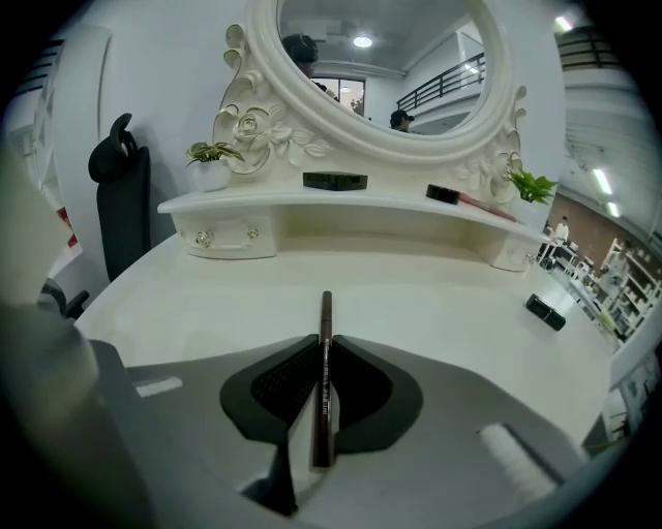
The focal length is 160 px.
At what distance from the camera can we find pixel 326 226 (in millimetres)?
292

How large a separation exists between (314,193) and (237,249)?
0.422ft

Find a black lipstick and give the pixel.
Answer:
(545, 311)

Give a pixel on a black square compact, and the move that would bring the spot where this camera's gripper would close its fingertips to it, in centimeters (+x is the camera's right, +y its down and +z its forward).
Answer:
[334, 181], offset (1.4, -14.3, 6.0)

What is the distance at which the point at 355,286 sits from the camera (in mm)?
172

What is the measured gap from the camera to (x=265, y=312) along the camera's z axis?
0.137 meters

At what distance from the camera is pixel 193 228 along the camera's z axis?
0.178 metres

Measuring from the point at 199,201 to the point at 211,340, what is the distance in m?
0.156

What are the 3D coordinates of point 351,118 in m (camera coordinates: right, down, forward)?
(0.034, -0.216, 0.187)

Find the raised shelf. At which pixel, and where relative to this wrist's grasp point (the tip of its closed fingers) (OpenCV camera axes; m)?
(259,207), offset (-0.076, -0.117, 0.066)

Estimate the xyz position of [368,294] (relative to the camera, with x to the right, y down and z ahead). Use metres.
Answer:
(0.043, 0.037, 0.162)

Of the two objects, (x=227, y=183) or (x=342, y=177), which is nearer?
(x=342, y=177)

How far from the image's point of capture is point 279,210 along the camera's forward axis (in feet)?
0.678

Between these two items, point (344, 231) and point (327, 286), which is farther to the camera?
point (344, 231)

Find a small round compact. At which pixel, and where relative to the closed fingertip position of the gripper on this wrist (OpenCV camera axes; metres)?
(442, 193), offset (0.166, -0.147, 0.074)

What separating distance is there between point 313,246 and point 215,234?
0.471 feet

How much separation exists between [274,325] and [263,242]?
0.115 m

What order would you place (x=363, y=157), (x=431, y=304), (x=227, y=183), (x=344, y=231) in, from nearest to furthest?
(x=431, y=304)
(x=227, y=183)
(x=363, y=157)
(x=344, y=231)

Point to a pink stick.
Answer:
[486, 207]

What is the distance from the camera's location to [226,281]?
0.169 m

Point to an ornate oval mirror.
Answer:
(372, 62)

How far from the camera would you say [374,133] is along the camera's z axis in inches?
7.80

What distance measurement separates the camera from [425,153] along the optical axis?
208mm
